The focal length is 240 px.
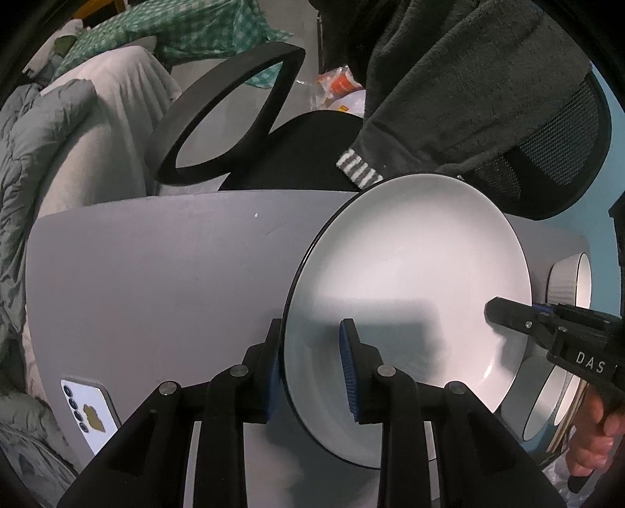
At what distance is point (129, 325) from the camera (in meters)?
0.12

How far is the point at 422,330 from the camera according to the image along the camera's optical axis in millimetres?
135

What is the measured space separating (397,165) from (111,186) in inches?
26.46

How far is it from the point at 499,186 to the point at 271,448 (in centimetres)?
47.5

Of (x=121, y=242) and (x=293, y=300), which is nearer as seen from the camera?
(x=293, y=300)

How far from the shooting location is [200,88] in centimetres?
19.3

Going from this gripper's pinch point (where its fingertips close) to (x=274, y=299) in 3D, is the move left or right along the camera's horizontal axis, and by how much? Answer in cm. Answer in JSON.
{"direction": "left", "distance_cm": 2.2}

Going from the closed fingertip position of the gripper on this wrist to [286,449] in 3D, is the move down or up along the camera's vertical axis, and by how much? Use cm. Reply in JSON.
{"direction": "down", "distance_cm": 10.3}

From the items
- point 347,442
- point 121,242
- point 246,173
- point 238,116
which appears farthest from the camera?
point 238,116

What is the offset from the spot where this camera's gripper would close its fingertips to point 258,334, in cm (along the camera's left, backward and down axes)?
(3.3, -1.0, 0.9)

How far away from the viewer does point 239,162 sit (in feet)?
1.12

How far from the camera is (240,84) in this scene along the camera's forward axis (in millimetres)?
210

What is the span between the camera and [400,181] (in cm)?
10.9

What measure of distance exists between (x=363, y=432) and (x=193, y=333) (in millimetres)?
117

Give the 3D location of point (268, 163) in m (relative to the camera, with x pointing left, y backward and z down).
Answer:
(0.068, -0.349, -0.156)

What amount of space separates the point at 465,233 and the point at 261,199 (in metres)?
0.13

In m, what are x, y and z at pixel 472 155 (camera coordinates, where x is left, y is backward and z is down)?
(-0.249, -0.285, -0.167)

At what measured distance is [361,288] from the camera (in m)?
0.12

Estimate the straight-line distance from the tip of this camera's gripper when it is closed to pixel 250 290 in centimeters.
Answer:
4.2

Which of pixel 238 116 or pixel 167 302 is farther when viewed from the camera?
pixel 238 116

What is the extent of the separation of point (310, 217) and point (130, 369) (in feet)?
0.55

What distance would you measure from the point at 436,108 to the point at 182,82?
1057 mm

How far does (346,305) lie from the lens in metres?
0.12

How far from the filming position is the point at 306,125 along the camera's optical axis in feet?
1.18

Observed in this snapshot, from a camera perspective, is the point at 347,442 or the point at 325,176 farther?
the point at 325,176

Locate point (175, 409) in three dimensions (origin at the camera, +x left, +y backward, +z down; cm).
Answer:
(4.2, -5.5, 4.5)

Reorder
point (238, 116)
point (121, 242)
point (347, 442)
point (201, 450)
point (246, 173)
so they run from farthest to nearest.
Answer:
1. point (238, 116)
2. point (246, 173)
3. point (121, 242)
4. point (347, 442)
5. point (201, 450)
